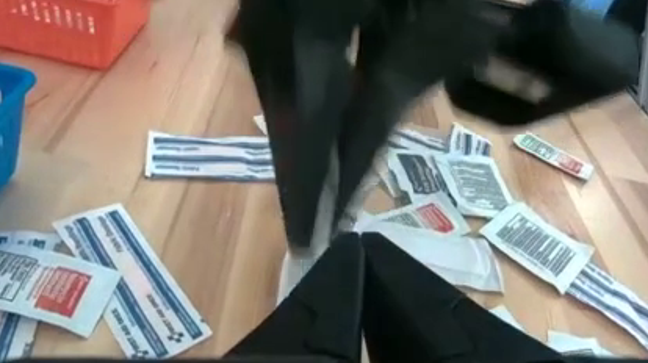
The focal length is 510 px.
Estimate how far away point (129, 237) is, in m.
0.251
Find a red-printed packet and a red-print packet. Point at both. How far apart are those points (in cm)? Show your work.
Red-printed packet: at (39, 283), depth ≈ 21.3 cm
Red-print packet: at (529, 143), depth ≈ 40.0 cm
Difference in the image plane ≈ 29.4 cm
Depth difference = 40.0 - 21.3 = 18.7 cm
Distance = √(difference in the image plane² + depth difference²) = √(29.4² + 18.7²) = 34.8 cm
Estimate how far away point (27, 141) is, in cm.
28.7
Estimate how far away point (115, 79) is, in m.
0.352
